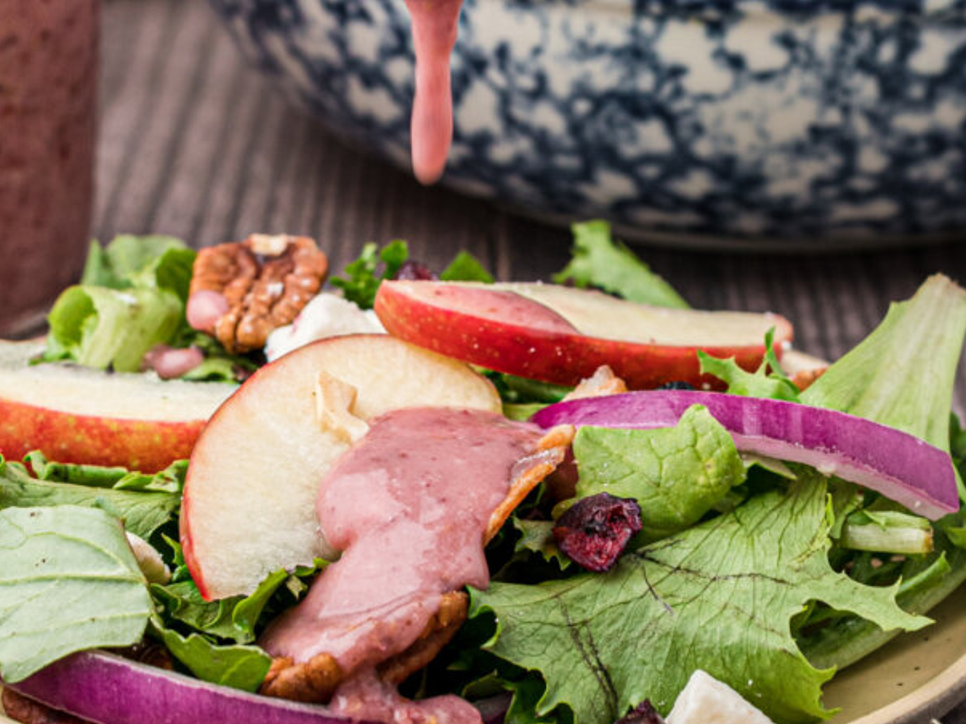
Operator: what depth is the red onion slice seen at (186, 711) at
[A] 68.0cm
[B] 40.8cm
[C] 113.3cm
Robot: B
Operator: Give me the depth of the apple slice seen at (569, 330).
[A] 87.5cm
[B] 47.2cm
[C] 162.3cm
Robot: B
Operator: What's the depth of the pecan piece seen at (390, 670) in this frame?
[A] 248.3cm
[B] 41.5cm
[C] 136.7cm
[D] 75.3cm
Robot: B
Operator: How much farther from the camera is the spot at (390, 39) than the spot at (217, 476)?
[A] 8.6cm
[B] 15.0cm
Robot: B
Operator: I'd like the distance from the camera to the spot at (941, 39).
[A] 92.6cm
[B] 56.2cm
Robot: B
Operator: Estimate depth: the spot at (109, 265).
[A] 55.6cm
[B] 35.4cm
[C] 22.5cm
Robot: A
